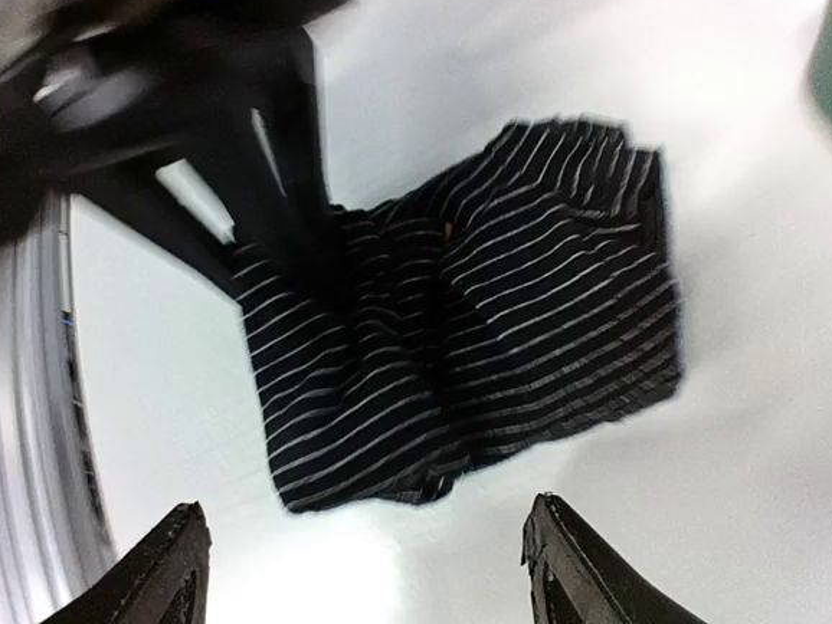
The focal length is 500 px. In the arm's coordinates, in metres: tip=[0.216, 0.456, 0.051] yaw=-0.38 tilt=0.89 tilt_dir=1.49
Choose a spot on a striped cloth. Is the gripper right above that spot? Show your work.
Striped cloth: pixel (510, 325)
Spot straight below the gripper: (427, 508)
Gap right in the image ~ 0.030 m
Gap up in the image ~ 0.049 m
Image right, in the arm's axes = (cos(yaw), sin(yaw)) = (cos(-0.38), sin(-0.38)) = (0.929, -0.371)
Image up, in the arm's axes = (-sin(yaw), cos(yaw)) = (0.371, 0.929)
Move = gap right * image right + gap up * image up = 0.030 * (0.929, -0.371) + 0.049 * (0.371, 0.929) = (0.046, 0.034) m
Target = tip + move = (0.216, 0.456) + (0.046, 0.034) = (0.262, 0.490) m
Length of the move = sqrt(0.046**2 + 0.034**2) = 0.057 m
Lined up (within 0.02 m)? 0.057 >= 0.02, so no
